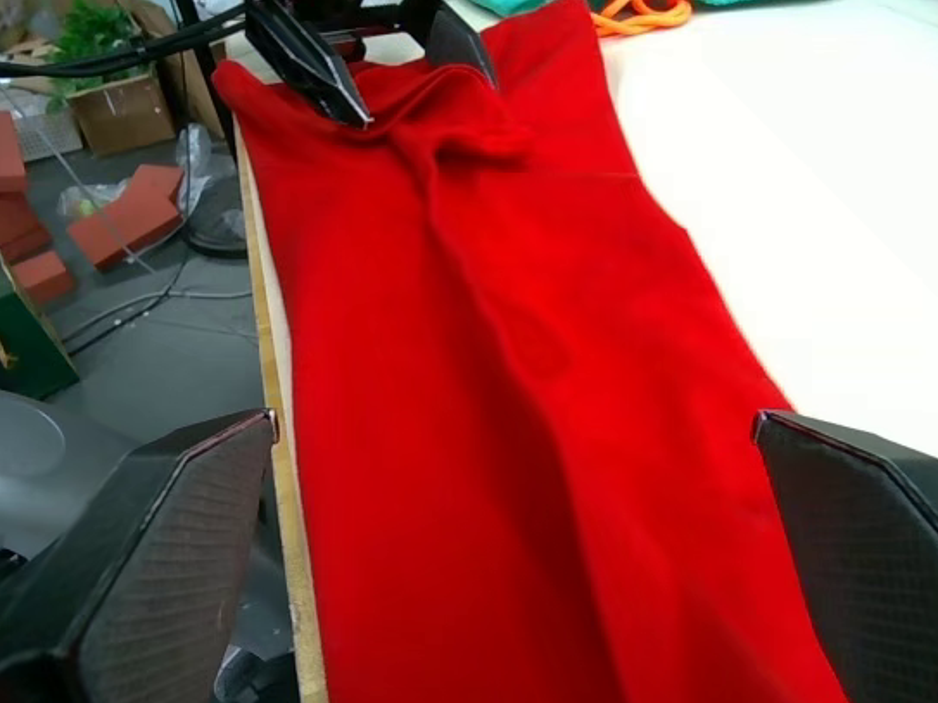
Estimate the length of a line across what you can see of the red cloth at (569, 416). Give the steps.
Physical span ≈ 12.6 cm
Opposite edges: (299, 469), (767, 379)
Span in pixels = √((767 - 299)² + (469 - 379)²) = 477 px
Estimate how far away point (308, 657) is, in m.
0.139
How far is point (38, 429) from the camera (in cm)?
37.0
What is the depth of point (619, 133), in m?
0.291
